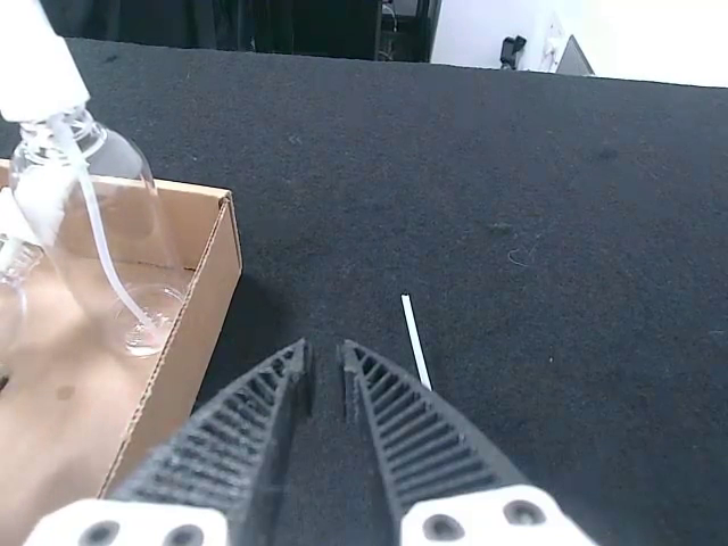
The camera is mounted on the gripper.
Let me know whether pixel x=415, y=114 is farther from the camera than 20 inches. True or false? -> false
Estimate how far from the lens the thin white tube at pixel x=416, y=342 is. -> 24.8 centimeters
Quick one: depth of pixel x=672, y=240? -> 29.9 centimeters
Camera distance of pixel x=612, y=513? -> 20.2 centimeters
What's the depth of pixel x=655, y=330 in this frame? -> 25.8 centimeters
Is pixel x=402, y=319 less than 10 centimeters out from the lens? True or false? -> false
